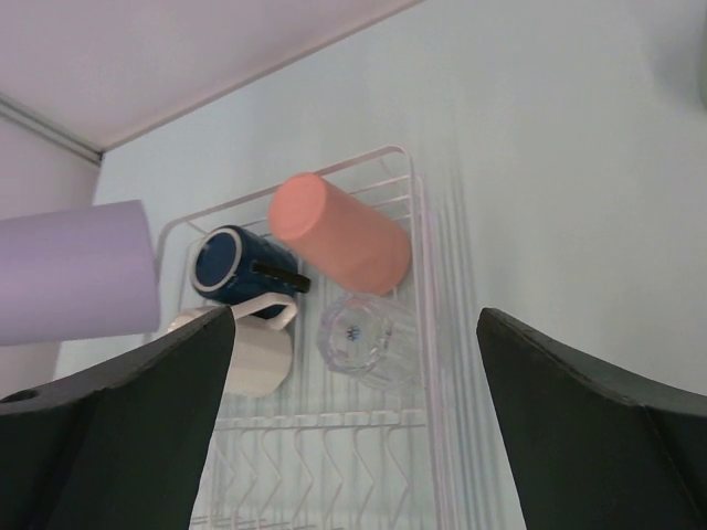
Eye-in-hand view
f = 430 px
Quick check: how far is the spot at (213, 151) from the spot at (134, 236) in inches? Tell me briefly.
Somewhere around 18.6 in.
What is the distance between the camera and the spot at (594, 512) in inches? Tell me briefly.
Depth: 3.1 in.
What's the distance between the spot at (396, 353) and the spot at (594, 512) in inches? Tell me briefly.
roughly 9.6 in
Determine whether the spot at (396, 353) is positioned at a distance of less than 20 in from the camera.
Yes
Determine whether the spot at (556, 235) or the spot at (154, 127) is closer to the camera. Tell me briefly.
The spot at (556, 235) is closest.
